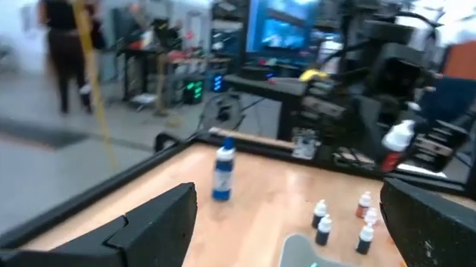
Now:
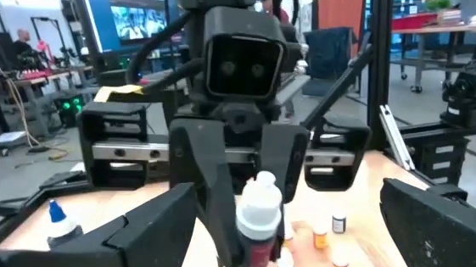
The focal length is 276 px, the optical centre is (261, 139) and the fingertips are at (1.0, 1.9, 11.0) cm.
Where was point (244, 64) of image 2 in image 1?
[399, 77]
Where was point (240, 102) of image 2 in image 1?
[390, 95]
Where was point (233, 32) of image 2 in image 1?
[400, 57]
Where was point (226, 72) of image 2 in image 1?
[388, 78]
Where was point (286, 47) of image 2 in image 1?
[424, 73]
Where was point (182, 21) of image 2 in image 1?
[362, 44]
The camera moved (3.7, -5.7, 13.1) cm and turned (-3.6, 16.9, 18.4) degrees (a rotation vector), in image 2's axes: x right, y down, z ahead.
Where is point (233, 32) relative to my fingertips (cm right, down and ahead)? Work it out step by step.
Match in image 1: (400, 57)
Lens distortion: small
Without the rotation = (400, 57) rotated by (3.6, -16.9, -18.4) degrees = (280, 20)
Shift in x = 280 - 233 = 47 px
Pixels from centre = 280 - 261 = 19 px
Depth = (focal length * move right - pixels from centre * move ahead) / shift = (276 * 3.7 - 19 * 13.1) / 47 = (1021.2 - 248.9) / 47 = 772.3 / 47 = 16.4 cm
Right of the camera = (x - centre x) * depth / focal length = (233 - 261) * 16.4 / 276 = -1.7 cm
Down from the camera = (y - centre y) * depth / focal length = (32 - 139) * 16.4 / 276 = -6.4 cm
Offset = (right, down, depth) - fingertips = (-1.7, -6.4, 16.4) - (1.0, 1.9, 11.0) = (-2.7, -8.3, 5.4) cm
Would the fingertips close on that exact spot? no
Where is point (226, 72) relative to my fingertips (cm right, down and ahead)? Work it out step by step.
Match in image 1: (388, 78)
Lens distortion: small
Without the rotation = (388, 78) rotated by (3.6, -16.9, -18.4) degrees = (275, 42)
Shift in x = 275 - 226 = 49 px
Pixels from centre = 275 - 261 = 14 px
Depth = (focal length * move right - pixels from centre * move ahead) / shift = (276 * 3.7 - 14 * 13.1) / 49 = (1021.2 - 183.4) / 49 = 837.8 / 49 = 17.1 cm
Right of the camera = (x - centre x) * depth / focal length = (226 - 261) * 17.1 / 276 = -2.2 cm
Down from the camera = (y - centre y) * depth / focal length = (72 - 139) * 17.1 / 276 = -4.2 cm
Offset = (right, down, depth) - fingertips = (-2.2, -4.2, 17.1) - (1.0, 1.9, 11.0) = (-3.2, -6.1, 6.1) cm
Would the fingertips close on that exact spot? no
